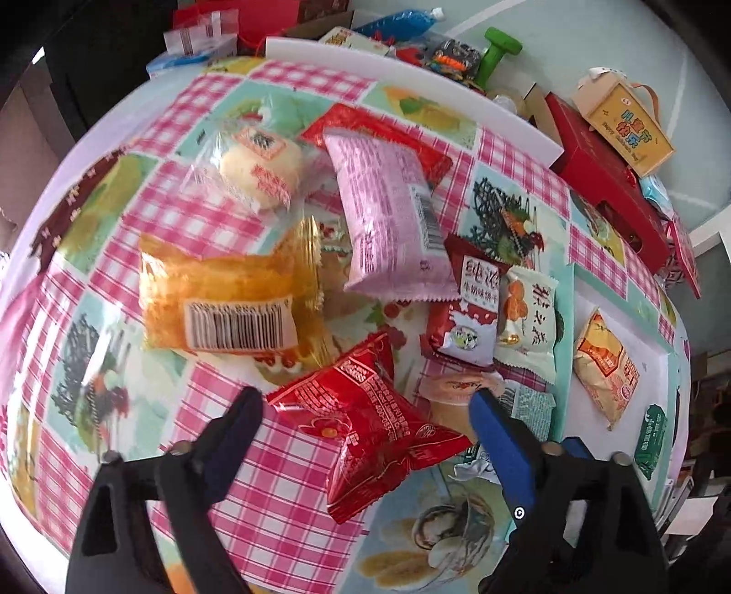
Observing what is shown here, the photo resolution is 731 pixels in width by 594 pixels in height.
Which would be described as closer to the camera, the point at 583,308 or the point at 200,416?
the point at 200,416

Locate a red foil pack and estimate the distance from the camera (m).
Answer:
(366,434), 0.100 m

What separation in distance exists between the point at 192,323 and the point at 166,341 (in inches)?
0.83

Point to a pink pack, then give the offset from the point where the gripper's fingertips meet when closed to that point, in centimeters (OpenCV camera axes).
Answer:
(389,220), offset (1.2, -7.9, -0.4)

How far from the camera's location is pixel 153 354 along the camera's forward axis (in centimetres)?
13.5

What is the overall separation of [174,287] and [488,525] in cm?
23.8

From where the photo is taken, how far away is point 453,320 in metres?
0.15

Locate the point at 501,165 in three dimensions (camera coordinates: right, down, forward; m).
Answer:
(0.136, -0.147, 0.226)

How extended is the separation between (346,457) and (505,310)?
13.8cm

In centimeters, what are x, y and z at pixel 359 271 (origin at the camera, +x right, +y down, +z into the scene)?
(-0.2, -2.0, 13.0)

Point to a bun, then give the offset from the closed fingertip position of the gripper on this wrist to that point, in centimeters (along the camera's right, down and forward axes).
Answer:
[263,167], offset (-5.6, -11.6, 0.4)

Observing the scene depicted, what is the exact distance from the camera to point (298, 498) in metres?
0.13

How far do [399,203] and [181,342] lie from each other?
0.12 meters

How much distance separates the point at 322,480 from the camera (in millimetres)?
136

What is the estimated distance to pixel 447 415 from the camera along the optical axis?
137 mm

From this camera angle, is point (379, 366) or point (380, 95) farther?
point (380, 95)

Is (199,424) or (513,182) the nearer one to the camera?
(199,424)

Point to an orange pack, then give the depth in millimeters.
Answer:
(219, 302), 107 millimeters

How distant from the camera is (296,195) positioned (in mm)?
152

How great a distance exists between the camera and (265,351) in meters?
0.12

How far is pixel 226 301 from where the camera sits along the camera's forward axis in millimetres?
107
